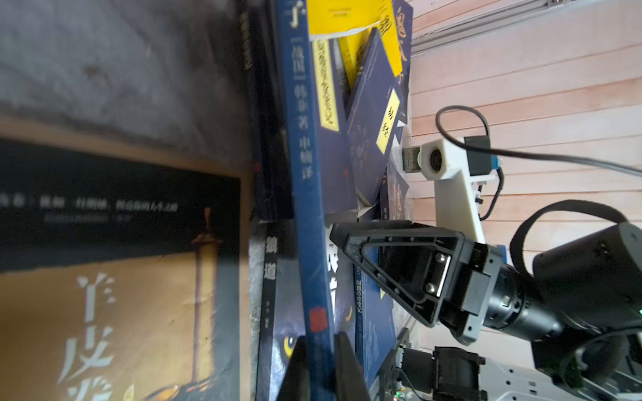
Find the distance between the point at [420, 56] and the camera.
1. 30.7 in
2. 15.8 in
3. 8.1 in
1.
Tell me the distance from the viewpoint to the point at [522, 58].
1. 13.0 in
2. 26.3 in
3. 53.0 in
2.
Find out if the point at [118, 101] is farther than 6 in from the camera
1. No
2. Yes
1.
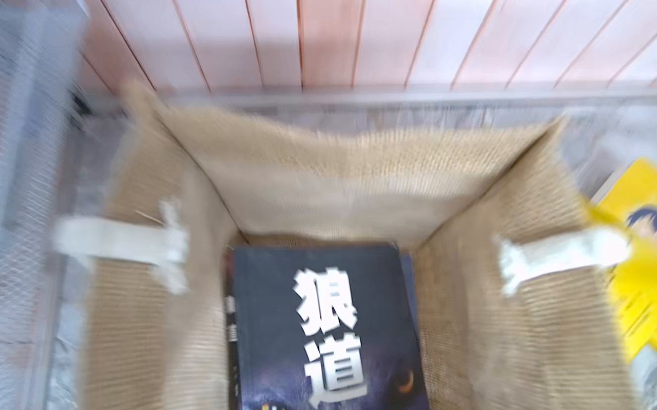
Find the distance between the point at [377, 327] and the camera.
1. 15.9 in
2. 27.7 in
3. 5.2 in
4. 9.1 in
4.
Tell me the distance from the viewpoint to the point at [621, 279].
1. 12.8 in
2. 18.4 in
1.
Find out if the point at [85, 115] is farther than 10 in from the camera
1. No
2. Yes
2.
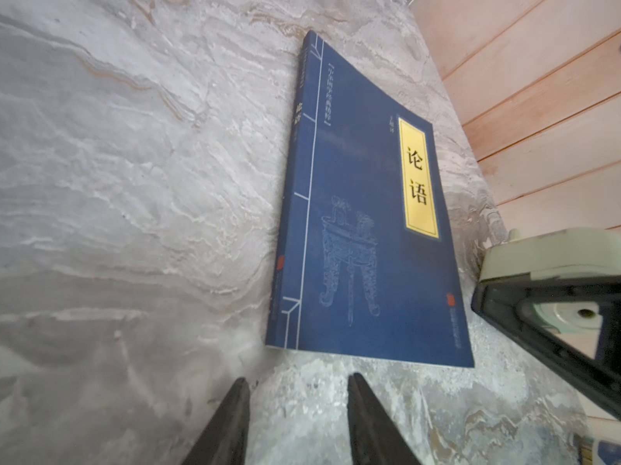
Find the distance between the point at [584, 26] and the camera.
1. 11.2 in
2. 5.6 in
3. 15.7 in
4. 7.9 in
1.
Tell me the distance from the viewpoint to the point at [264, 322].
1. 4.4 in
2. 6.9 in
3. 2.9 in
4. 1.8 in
1.
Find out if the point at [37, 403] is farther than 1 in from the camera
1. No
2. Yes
2.
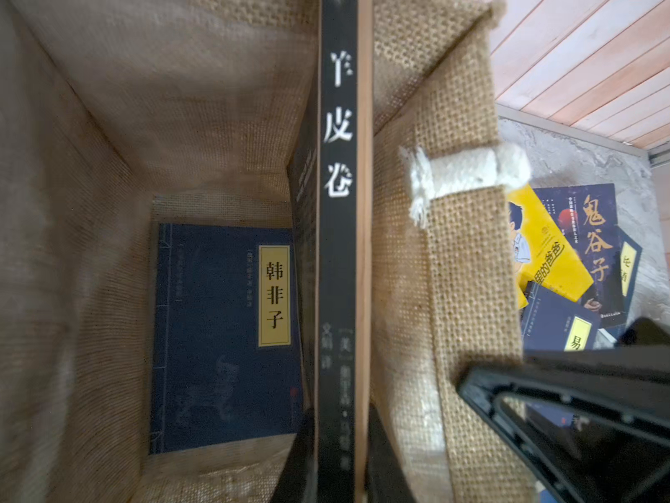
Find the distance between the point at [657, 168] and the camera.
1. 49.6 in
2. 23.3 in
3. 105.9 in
2.
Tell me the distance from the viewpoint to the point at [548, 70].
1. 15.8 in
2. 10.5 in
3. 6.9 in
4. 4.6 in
1.
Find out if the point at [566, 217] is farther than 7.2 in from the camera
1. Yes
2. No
1.
